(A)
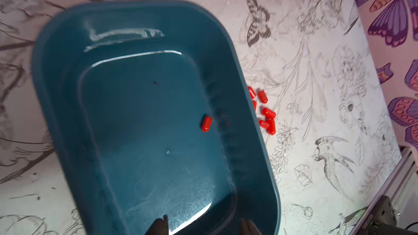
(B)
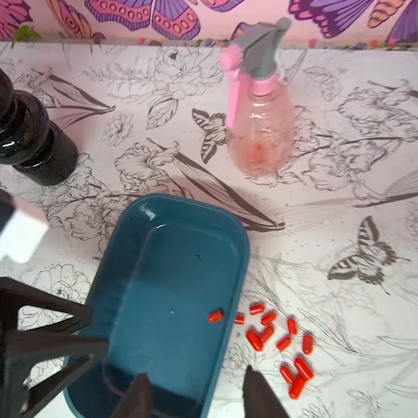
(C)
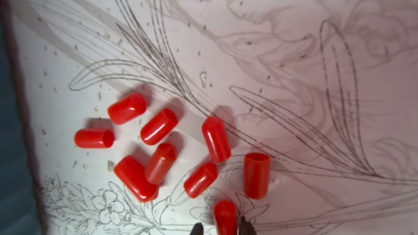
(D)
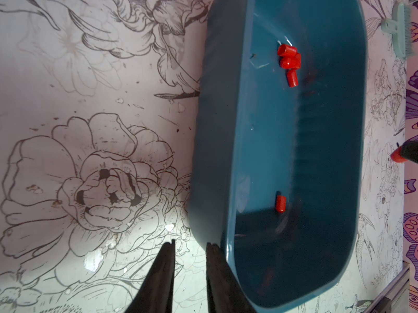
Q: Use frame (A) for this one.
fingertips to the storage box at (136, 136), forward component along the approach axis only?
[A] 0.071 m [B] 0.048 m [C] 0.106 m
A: [C] 0.106 m
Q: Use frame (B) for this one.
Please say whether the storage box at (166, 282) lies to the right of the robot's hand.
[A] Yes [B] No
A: [B] No
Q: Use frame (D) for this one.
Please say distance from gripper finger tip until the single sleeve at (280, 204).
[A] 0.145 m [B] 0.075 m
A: [A] 0.145 m
